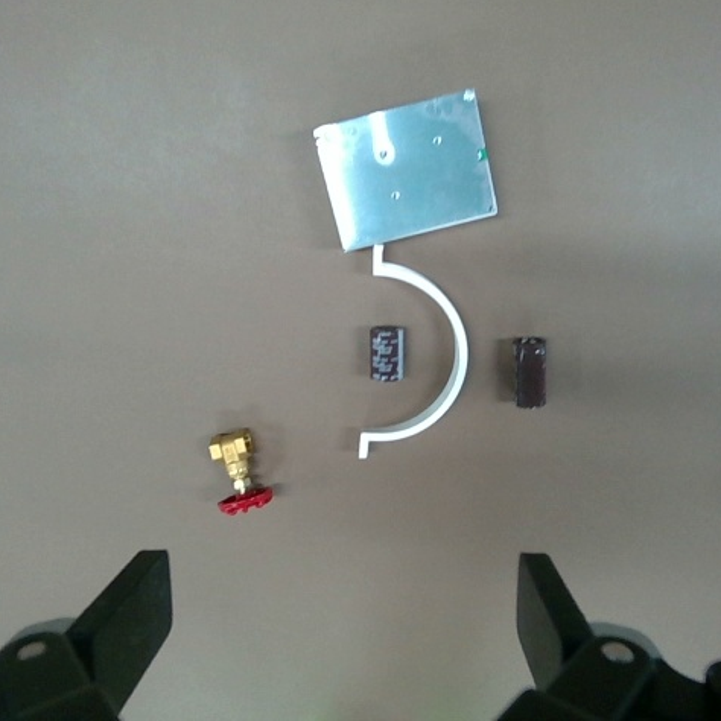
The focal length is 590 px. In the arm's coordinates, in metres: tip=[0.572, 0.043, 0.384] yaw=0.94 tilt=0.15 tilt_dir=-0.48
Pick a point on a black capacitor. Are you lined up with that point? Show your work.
Black capacitor: at (384, 355)
Where the gripper would land: (359, 330)
Gap right in the image ≈ 0.021 m
Gap up in the image ≈ -0.017 m
Image right, in the arm's axes = (cos(yaw), sin(yaw)) = (cos(0.94), sin(0.94)) = (0.590, 0.808)
Image up, in the arm's axes = (-sin(yaw), cos(yaw)) = (-0.808, 0.590)
Move = gap right · image right + gap up · image up = 0.021 · (0.590, 0.808) + (-0.017) · (-0.808, 0.590) = (0.026, 0.007) m
New position = tip + move = (0.572, 0.043) + (0.026, 0.007) = (0.598, 0.050) m
Length of the move = √(0.026² + 0.007²) = 0.027 m
Lined up (within 0.02 m)? 0.027 ≥ 0.02, so no
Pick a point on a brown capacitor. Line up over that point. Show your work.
Brown capacitor: at (530, 370)
Where the gripper would land: (359, 330)
Gap right in the image ≈ 0.152 m
Gap up in the image ≈ -0.033 m
Image right, in the arm's axes = (cos(yaw), sin(yaw)) = (cos(0.94), sin(0.94)) = (0.590, 0.808)
Image up, in the arm's axes = (-sin(yaw), cos(yaw)) = (-0.808, 0.590)
Move = gap right · image right + gap up · image up = 0.152 · (0.590, 0.808) + (-0.033) · (-0.808, 0.590) = (0.116, 0.103) m
New position = tip + move = (0.572, 0.043) + (0.116, 0.103) = (0.688, 0.146) m
Length of the move = √(0.116² + 0.103²) = 0.155 m
Lined up already (within 0.02 m)? 0.155 ≥ 0.02, so no
